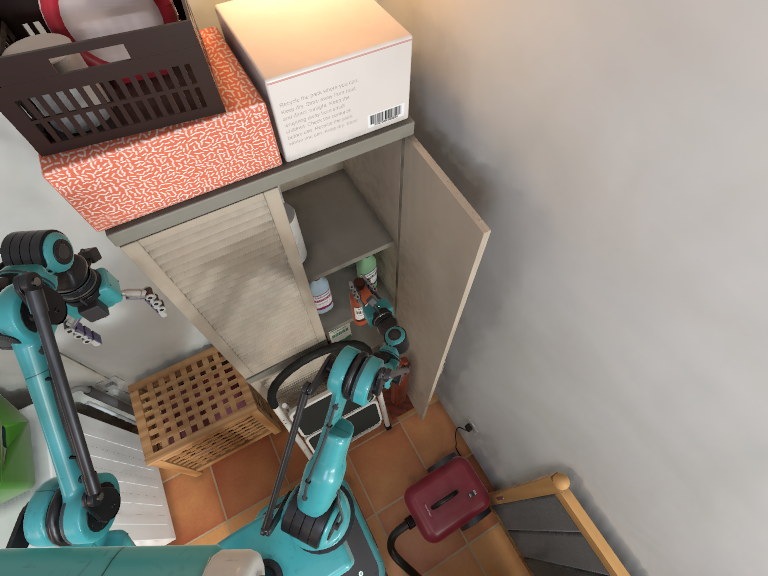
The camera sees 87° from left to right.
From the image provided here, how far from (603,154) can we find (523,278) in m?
0.42

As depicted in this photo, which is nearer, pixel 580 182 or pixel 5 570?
pixel 5 570

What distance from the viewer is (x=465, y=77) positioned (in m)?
0.92

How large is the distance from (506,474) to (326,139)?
5.548 ft

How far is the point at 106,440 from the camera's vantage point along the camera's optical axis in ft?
5.99

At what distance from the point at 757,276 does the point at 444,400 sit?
1857mm

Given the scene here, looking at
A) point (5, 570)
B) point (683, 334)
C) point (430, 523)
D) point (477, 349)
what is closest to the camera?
point (5, 570)

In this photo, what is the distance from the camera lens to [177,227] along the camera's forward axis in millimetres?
830

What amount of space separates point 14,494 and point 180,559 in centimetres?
151.6

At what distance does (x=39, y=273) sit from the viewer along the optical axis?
0.56 metres

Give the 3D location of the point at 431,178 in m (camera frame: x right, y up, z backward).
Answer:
(0.109, 0.251, -0.929)

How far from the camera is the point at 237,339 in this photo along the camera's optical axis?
1.28 meters

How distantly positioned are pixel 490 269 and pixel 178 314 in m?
1.33

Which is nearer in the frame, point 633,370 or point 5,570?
point 5,570

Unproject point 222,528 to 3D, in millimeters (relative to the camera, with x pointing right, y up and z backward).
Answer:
(-819, -1220, -2056)

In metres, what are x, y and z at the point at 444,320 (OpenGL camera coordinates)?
(0.185, -0.099, -1.238)

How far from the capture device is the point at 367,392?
770 mm

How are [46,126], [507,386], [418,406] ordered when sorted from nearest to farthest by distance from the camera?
[46,126], [507,386], [418,406]

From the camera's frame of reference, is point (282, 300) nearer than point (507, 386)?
Yes

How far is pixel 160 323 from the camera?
68.21 inches

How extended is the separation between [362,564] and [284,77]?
191.2 cm

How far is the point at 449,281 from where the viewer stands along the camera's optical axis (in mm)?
1078

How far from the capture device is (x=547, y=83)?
72.5 cm
